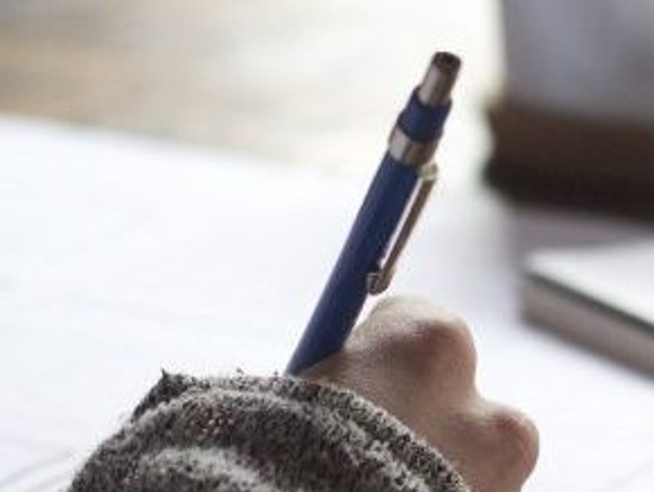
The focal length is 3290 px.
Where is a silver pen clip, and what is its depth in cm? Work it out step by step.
Location: (404, 231)
Opposite edges: (373, 294), (436, 165)
Apparent span = sqrt((436 - 373)**2 + (294 - 165)**2) = 144 px
Physical span ~ 3.7 cm
Depth = focal length * physical span / apparent span = 3290 * 3.7 / 144 = 84.5 cm
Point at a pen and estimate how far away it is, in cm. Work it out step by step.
Location: (382, 215)
Opposite edges: (296, 373), (454, 55)
Apparent span = sqrt((454 - 296)**2 + (373 - 55)**2) = 355 px
Physical span ~ 9.2 cm
Depth = focal length * physical span / apparent span = 3290 * 9.2 / 355 = 85.3 cm
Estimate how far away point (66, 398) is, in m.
1.04
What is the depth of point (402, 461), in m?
0.79
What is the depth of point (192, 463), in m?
0.76
